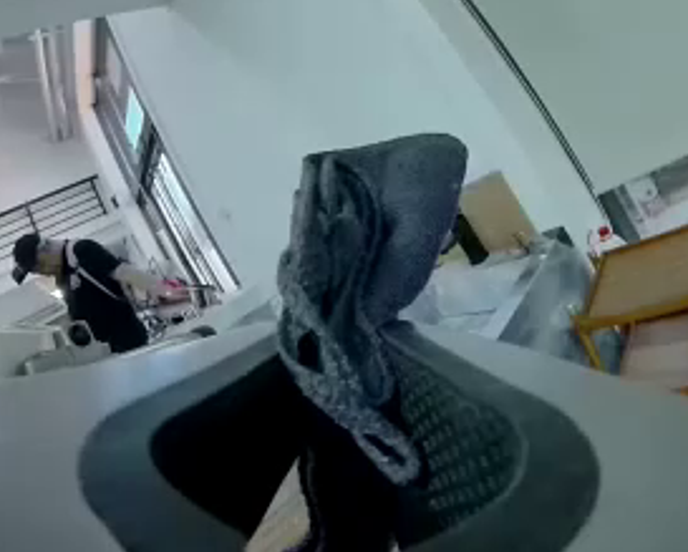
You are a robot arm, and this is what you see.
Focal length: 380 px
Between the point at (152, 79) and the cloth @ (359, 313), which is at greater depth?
The point at (152, 79).
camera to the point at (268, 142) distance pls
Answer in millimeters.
1771 mm.
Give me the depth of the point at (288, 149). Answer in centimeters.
167.5 cm.
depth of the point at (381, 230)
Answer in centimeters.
9.9 cm.
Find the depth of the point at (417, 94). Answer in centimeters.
103.1 cm.
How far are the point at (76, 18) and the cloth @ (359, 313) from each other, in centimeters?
232.1 cm.
